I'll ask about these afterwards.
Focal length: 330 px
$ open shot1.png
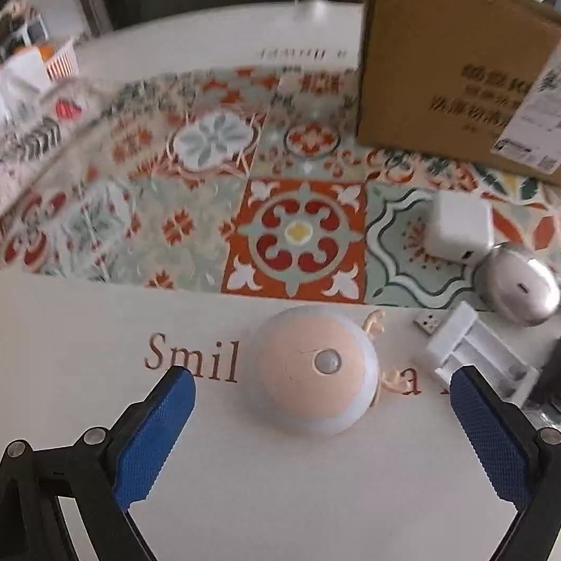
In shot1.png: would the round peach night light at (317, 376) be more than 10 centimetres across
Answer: No
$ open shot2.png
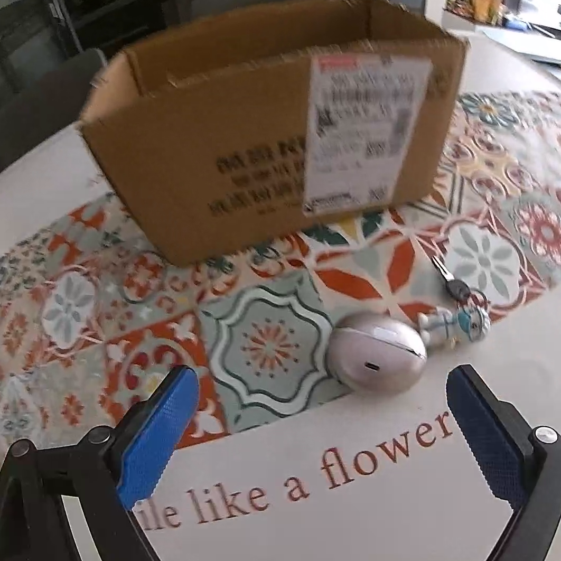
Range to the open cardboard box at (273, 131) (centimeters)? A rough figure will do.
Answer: 17 centimetres
